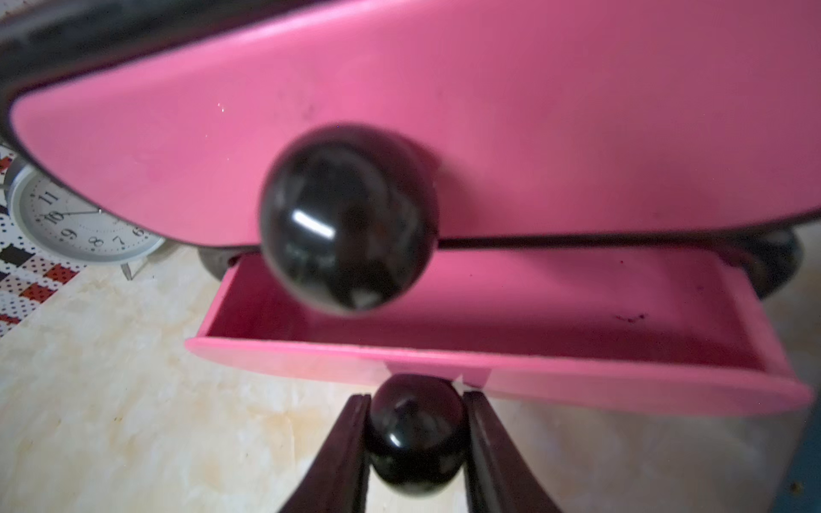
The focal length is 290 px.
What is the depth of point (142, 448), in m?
0.208
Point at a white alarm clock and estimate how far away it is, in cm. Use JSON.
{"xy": [75, 232], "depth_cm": 26.8}
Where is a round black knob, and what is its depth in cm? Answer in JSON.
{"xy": [417, 430], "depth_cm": 7.5}
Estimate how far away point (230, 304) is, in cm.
11.8
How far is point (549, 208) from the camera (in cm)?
6.2
